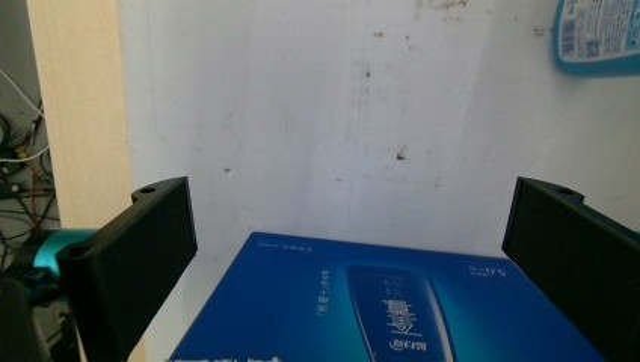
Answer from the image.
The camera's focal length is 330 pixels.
Q1. Tell me the distance from the camera to point [263, 245].
A1. approximately 0.286 metres

Q2. Tell me the distance from the camera to point [269, 329].
A2. approximately 0.184 metres

Q3. Tell me the distance from the camera to point [203, 201].
A3. approximately 0.306 metres

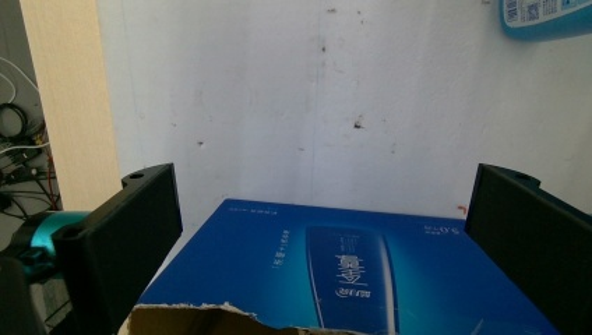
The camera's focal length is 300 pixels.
Q4. Tell me the distance from the camera to point [550, 106].
A4. approximately 0.268 metres

Q5. Tell me the distance from the camera to point [549, 260].
A5. approximately 0.070 metres

Q6. Tell me the distance from the camera to point [314, 97].
A6. approximately 0.282 metres

